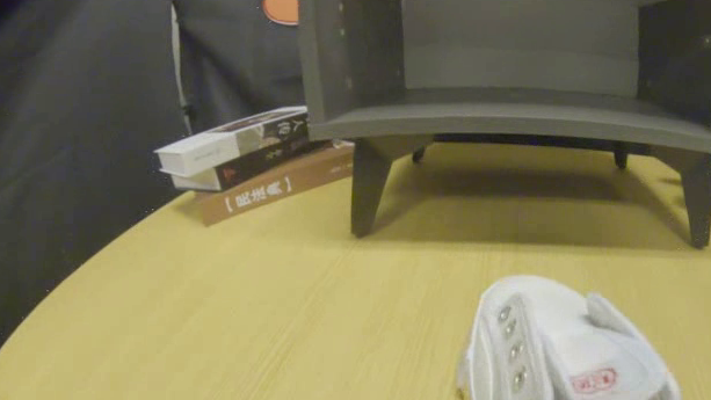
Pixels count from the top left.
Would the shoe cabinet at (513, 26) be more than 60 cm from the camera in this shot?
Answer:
no
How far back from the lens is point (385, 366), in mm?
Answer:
roughly 203 mm
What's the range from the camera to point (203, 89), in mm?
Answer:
roughly 876 mm
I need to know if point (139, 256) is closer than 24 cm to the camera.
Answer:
no
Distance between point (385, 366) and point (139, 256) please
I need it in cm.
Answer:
roughly 42.7 cm
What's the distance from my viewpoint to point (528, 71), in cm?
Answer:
roughly 48.9 cm
